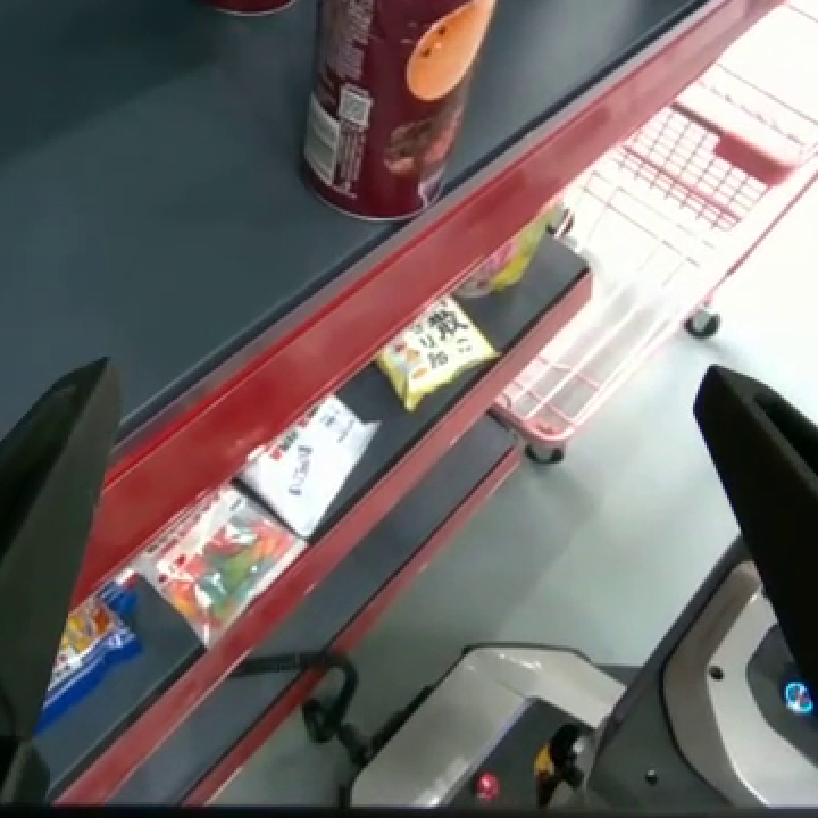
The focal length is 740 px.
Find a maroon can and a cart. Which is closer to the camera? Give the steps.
Maroon can: pixel (396, 44), depth ≈ 26.2 cm
Cart: pixel (680, 201), depth ≈ 84.0 cm
Compare the depths: 26.2 < 84.0
Answer: maroon can
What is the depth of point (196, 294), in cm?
29.7
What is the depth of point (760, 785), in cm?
35.2
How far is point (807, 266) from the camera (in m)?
1.737
